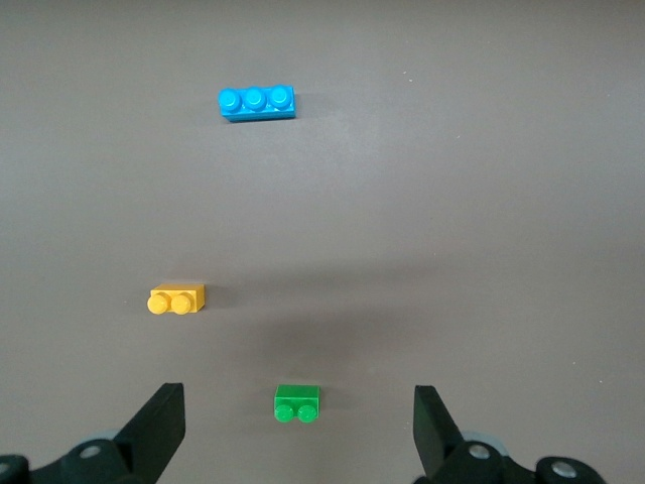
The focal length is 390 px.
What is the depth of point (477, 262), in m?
0.569
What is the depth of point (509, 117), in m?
0.540
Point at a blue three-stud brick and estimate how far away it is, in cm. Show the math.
Position in the image: (252, 103)
Edge pixels: (220, 105), (294, 101)
Span in the image = √((294 − 220)² + (105 − 101)²) = 74 px
Actual span ≈ 9.4 cm
Distance from the camera = focal length × actual span ÷ span in the image = 390 × 9.4 ÷ 74 = 49.5 cm
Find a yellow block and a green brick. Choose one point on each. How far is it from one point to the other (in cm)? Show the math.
Yellow block: pixel (168, 297), depth ≈ 52.7 cm
Green brick: pixel (296, 400), depth ≈ 55.3 cm
Difference across the image ≈ 22.7 cm
Depth difference = 55.3 − 52.7 = 2.6 cm
Total distance = √(difference across the image² + depth difference²) = √(22.7² + 2.6²) = 22.8 cm
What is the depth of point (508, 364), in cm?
59.3
